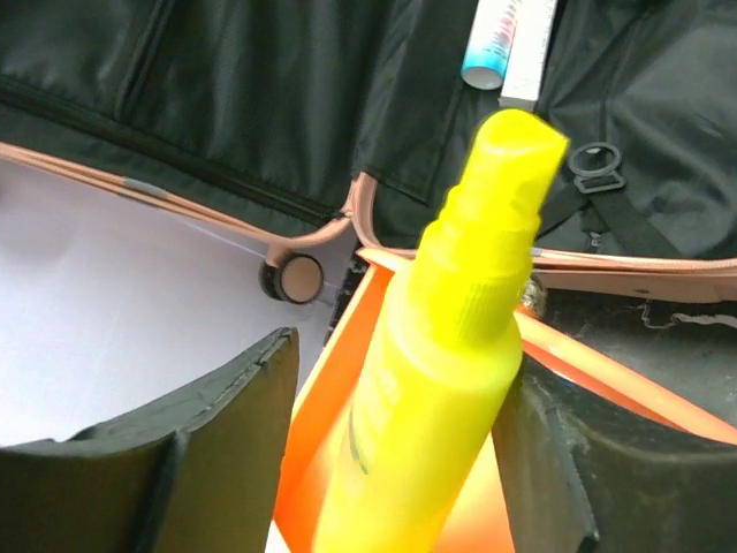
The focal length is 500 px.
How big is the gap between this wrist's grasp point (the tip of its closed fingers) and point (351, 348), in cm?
12.9

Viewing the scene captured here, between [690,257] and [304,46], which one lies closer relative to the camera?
[690,257]

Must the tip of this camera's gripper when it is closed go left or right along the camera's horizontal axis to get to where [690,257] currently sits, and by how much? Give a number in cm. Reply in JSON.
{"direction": "right", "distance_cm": 20.3}

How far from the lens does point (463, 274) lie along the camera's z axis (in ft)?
0.304

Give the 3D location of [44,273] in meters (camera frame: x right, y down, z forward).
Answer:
(-0.284, -0.002, 0.450)

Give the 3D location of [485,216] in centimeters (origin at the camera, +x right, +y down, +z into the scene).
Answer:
(2.0, -1.1, 8.6)

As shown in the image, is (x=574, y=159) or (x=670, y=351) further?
(x=574, y=159)

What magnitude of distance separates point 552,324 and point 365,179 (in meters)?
0.217

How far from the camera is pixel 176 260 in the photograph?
51.8 cm

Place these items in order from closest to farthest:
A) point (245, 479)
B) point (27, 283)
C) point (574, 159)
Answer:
point (245, 479) < point (574, 159) < point (27, 283)

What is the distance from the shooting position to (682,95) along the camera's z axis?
1.151ft

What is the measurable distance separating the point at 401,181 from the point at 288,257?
0.139 meters

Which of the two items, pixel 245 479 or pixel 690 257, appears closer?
pixel 245 479

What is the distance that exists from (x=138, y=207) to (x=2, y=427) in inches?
8.77

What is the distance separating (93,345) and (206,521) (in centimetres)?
46.2

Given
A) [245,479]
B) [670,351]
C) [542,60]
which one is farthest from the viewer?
[542,60]

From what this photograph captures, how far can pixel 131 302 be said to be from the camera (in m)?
0.493

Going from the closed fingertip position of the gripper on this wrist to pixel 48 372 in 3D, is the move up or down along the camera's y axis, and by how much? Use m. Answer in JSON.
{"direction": "down", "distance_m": 0.066}

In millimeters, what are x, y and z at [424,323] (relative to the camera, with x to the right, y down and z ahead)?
(12, 10, 101)

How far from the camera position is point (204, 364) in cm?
53.5

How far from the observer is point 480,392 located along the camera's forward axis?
0.100m

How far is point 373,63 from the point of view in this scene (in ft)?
1.716

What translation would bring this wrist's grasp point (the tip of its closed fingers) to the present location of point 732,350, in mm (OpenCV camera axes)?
(224, 28, 149)

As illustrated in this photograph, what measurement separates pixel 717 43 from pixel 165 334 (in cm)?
53.7

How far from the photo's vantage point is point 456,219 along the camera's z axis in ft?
0.297

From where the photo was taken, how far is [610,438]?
0.069m

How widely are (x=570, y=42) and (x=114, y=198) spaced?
0.458 m
